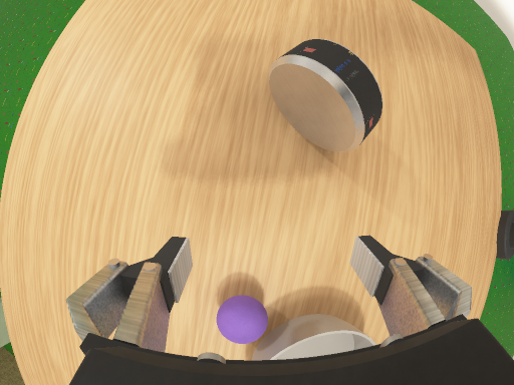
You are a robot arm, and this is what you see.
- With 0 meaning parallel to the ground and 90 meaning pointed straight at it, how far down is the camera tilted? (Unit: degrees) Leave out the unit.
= 83
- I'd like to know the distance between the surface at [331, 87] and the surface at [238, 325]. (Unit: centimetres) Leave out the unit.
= 16
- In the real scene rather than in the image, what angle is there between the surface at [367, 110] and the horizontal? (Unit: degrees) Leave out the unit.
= 40
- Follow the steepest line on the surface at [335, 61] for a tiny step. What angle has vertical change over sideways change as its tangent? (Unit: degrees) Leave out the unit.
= 9
